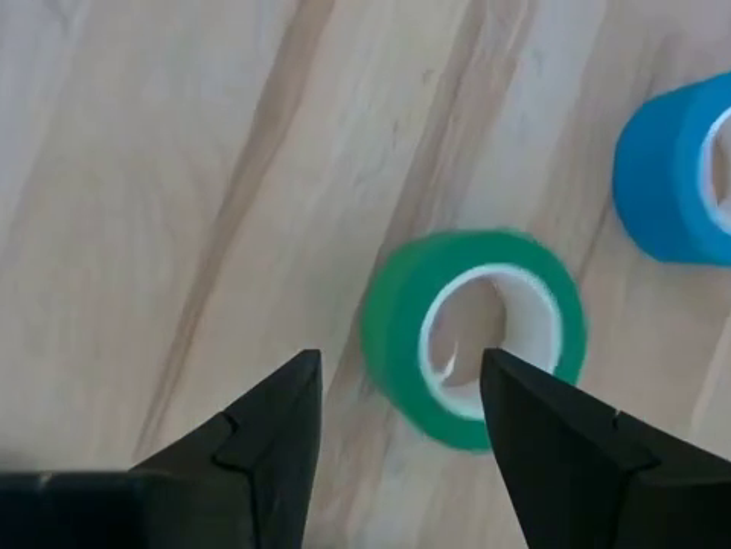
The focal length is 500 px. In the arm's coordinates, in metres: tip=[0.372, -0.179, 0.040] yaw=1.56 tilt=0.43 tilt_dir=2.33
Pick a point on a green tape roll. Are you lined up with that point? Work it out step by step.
Green tape roll: at (475, 336)
Where the gripper would land: (345, 336)
Offset right in the image ≈ 0.044 m
Offset up in the image ≈ -0.003 m
Image right, in the arm's axes = (cos(yaw), sin(yaw)) = (cos(1.56), sin(1.56)) = (0.011, 1.000)
Image up, in the arm's axes = (-sin(yaw), cos(yaw)) = (-1.000, 0.011)
Move = offset right × image right + offset up × image up = 0.044 × (0.011, 1.000) + (-0.003) × (-1.000, 0.011) = (0.003, 0.044) m
Goal = tip + move = (0.372, -0.179) + (0.003, 0.044) = (0.375, -0.135) m
Length of the move = √(0.003² + 0.044²) = 0.044 m
Lined up (within 0.02 m)? 0.044 ≥ 0.02, so no
